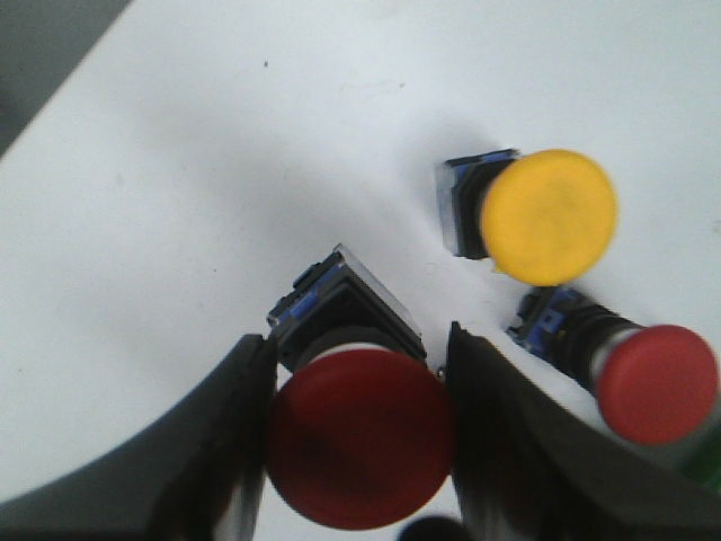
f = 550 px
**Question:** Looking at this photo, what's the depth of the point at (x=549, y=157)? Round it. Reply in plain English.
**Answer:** Roughly 15cm.

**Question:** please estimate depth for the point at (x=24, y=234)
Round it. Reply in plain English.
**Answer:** About 21cm.

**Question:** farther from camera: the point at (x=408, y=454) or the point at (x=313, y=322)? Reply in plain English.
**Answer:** The point at (x=313, y=322) is the more distant one.

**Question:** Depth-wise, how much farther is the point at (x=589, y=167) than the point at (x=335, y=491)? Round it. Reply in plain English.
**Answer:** Just about 5cm.

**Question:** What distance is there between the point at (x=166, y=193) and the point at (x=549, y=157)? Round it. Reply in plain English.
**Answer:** ~14cm

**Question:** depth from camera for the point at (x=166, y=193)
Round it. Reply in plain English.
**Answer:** 21cm from the camera.

